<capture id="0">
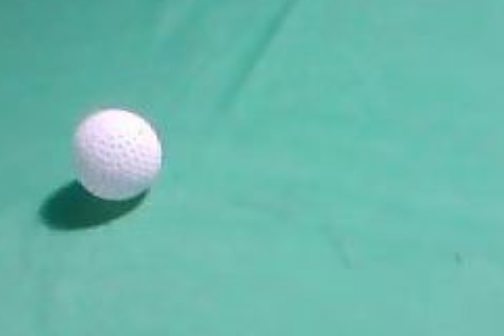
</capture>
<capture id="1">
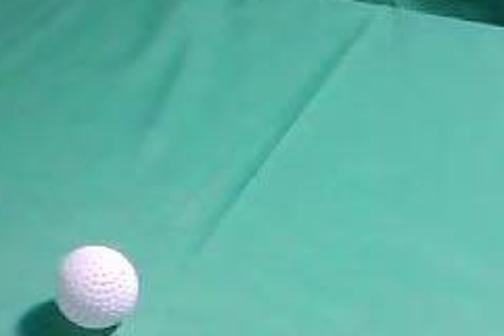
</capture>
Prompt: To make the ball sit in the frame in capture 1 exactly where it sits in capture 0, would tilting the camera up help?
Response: no

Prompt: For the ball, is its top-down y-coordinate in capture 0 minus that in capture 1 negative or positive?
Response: negative

